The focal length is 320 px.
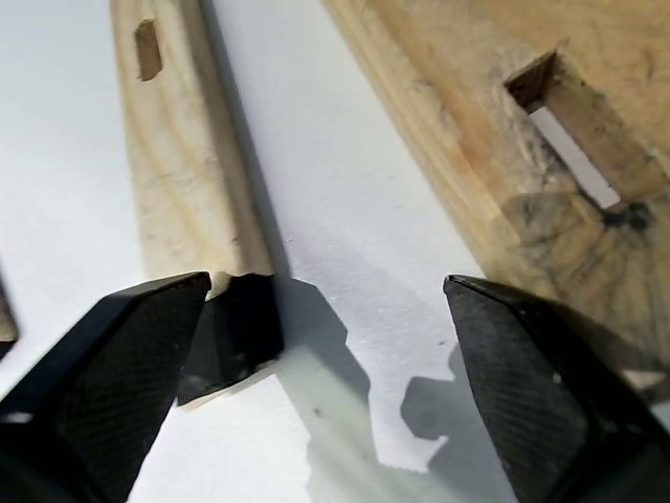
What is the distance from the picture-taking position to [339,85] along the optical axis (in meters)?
0.132

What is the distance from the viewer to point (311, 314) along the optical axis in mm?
119

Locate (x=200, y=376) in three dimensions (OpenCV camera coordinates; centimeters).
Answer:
(-4.6, 3.7, 10.7)

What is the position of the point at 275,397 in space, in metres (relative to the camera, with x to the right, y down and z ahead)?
(-0.023, 0.048, 0.118)

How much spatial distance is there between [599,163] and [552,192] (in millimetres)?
29

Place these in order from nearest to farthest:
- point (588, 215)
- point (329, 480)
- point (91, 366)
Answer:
1. point (91, 366)
2. point (588, 215)
3. point (329, 480)

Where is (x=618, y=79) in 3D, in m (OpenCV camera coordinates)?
(0.074, -0.050, 0.082)

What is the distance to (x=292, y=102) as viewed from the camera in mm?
137

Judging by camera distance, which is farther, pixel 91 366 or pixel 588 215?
pixel 588 215

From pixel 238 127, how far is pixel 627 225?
0.465 feet

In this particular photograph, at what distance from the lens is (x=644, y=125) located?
7.9 cm

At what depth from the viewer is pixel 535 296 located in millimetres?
82

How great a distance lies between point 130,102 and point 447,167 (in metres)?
0.140

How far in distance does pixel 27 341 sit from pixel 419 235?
0.200 meters

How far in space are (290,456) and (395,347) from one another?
0.179 ft

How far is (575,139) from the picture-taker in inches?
3.91

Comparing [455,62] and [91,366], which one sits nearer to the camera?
[91,366]

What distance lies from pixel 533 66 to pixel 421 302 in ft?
0.251

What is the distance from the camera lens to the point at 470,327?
0.081 m

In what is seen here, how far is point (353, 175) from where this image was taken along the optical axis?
4.88 inches

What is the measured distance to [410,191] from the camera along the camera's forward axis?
4.60 inches

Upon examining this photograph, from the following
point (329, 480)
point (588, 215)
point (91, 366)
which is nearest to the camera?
point (91, 366)

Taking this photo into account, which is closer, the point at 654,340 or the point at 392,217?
the point at 654,340
